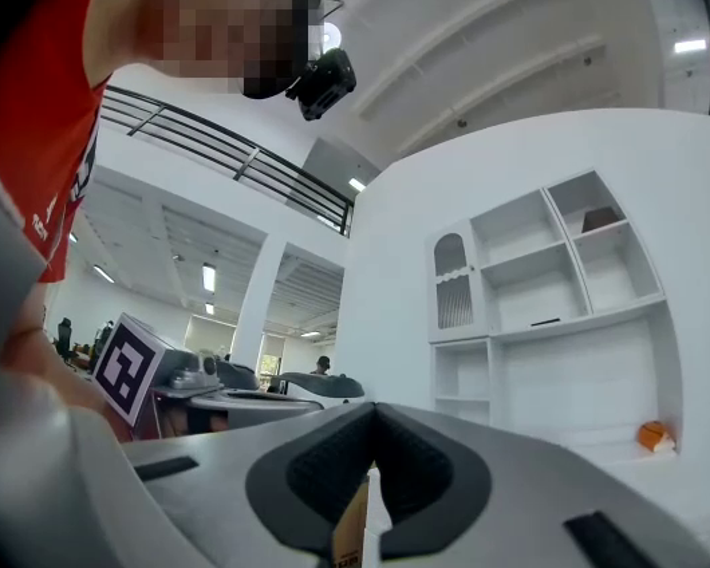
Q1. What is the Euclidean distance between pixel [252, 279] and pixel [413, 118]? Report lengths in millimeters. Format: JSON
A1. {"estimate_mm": 4050}

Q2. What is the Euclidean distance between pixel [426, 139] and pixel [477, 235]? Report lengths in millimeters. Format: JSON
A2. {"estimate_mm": 3807}

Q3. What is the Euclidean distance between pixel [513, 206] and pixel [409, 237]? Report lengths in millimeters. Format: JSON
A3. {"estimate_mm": 928}

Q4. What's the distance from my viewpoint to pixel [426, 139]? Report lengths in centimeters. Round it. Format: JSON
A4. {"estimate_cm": 353}

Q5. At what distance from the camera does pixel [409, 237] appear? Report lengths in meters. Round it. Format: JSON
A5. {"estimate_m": 1.66}

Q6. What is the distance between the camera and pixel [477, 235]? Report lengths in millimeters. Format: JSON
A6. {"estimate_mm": 960}

